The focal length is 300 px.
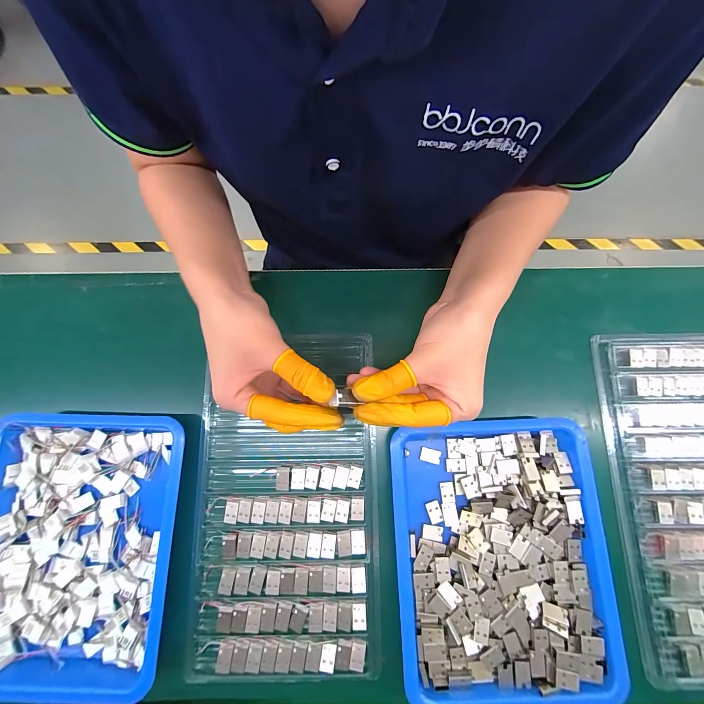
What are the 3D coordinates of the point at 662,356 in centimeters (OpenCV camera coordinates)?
(30.6, 0.4, 30.0)

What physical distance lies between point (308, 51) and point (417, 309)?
220 millimetres

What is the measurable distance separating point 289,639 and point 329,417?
208mm

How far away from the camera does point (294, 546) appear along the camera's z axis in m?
0.269

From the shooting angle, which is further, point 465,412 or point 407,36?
point 465,412

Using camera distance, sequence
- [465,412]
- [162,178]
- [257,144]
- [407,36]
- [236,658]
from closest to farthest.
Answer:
[407,36]
[465,412]
[257,144]
[236,658]
[162,178]

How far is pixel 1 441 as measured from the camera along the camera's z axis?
10.67 inches

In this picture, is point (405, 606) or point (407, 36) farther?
point (405, 606)

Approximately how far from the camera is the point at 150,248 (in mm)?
1150

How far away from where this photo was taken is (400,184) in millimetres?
242

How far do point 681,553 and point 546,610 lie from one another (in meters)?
0.135

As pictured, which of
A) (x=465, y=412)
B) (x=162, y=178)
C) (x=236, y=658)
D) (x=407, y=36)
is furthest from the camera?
(x=162, y=178)

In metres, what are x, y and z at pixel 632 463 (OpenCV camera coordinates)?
(0.259, 0.104, 0.281)

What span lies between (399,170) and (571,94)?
106 mm

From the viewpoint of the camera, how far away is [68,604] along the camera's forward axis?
26.0 cm

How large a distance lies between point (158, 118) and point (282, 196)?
0.346ft

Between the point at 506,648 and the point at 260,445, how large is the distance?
26.3 cm

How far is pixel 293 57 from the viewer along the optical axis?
166 mm

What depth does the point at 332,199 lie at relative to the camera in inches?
10.26

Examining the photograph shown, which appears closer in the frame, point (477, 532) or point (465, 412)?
point (465, 412)

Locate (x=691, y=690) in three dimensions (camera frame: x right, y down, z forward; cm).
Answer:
(27.2, 27.2, 24.4)

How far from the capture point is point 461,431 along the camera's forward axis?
11.34 inches

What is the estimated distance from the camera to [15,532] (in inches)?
10.60
